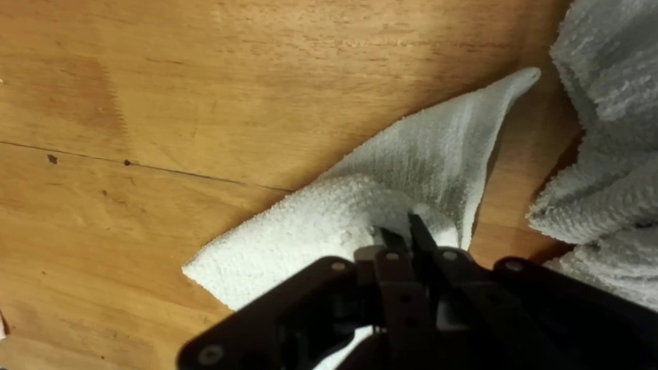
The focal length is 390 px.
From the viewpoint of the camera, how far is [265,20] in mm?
195

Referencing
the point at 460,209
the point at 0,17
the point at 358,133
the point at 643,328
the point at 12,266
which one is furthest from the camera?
the point at 12,266

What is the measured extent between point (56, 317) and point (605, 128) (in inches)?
22.55

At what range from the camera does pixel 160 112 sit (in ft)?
0.817

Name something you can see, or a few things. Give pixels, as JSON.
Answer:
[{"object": "cloth", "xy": [286, 228]}]

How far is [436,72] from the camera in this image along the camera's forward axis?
7.19 inches

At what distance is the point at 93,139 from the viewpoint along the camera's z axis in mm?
282

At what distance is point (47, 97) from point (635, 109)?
336 mm

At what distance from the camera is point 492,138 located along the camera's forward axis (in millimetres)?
175

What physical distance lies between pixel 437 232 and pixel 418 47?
0.086 m

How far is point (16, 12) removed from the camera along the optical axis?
24.0 cm

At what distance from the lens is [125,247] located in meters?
0.346

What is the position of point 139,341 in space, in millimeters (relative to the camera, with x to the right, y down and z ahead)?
(-214, 177, 436)

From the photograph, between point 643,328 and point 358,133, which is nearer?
point 643,328

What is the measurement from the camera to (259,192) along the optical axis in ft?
0.855

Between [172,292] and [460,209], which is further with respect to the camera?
[172,292]

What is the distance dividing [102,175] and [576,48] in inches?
12.35

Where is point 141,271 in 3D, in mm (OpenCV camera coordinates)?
(-173, 80, 358)
